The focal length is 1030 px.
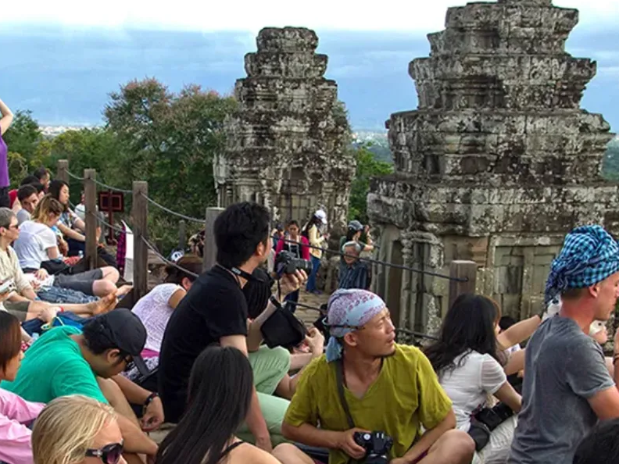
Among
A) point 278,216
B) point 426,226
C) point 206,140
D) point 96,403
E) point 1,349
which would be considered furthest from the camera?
point 206,140

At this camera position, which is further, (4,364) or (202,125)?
(202,125)

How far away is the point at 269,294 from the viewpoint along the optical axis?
5.46 meters

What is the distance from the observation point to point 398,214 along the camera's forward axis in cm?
846

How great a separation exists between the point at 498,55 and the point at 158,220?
2410cm

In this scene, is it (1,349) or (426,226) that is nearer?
(1,349)

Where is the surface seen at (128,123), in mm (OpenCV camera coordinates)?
(-6399, -3856, 36597)

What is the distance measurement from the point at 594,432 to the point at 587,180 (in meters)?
5.53

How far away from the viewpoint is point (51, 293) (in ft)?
26.4

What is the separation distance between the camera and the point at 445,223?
803 cm

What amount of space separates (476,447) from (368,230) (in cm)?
982

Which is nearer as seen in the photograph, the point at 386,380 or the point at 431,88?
the point at 386,380

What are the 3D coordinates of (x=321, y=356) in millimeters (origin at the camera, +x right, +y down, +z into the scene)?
(55, 567, 4680)

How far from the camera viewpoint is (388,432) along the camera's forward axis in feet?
14.9

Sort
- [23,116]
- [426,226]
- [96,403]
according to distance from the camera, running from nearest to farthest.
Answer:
[96,403]
[426,226]
[23,116]

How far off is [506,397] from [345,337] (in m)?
1.17

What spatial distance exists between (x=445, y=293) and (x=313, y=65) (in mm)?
7921

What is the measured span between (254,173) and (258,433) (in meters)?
11.0

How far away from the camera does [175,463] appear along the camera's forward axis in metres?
3.68

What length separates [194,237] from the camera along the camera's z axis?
9129mm

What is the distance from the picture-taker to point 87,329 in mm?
4717

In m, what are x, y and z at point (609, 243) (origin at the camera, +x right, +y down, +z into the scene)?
(1.13, 0.04, 3.88)

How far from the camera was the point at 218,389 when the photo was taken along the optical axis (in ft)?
12.4
